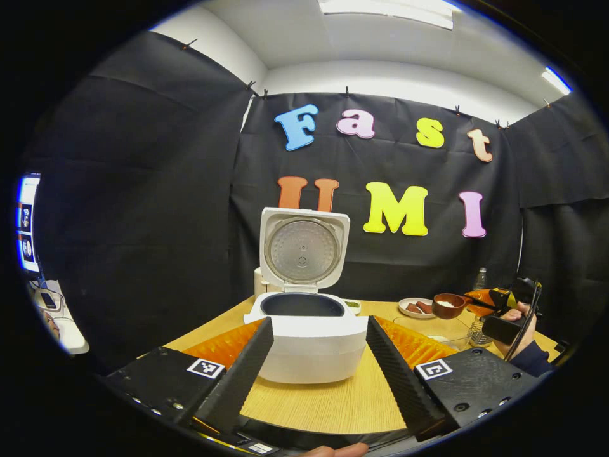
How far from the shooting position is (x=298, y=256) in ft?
1.717

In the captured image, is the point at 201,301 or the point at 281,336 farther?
the point at 201,301

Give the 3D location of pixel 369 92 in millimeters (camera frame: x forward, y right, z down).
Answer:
(990, 385, -1018)

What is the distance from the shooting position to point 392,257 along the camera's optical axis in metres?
0.941

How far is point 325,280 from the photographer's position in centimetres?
53.8

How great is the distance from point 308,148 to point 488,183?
1.109 meters

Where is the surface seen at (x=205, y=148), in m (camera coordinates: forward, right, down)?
(0.834, -0.498, -0.437)

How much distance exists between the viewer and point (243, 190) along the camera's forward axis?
1037mm

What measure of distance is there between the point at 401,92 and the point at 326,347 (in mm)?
1583

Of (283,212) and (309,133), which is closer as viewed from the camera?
(283,212)

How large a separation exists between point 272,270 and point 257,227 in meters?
0.546

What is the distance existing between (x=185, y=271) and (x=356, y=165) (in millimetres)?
1043

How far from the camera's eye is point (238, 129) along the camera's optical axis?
1.000 metres

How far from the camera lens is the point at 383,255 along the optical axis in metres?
0.954

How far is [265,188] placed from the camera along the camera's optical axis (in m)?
1.044

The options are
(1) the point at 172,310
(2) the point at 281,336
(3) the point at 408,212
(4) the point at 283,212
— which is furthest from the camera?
(3) the point at 408,212

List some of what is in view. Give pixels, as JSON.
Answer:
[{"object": "tan wooden table", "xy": [329, 406]}]

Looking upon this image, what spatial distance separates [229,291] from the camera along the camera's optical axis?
102.0cm
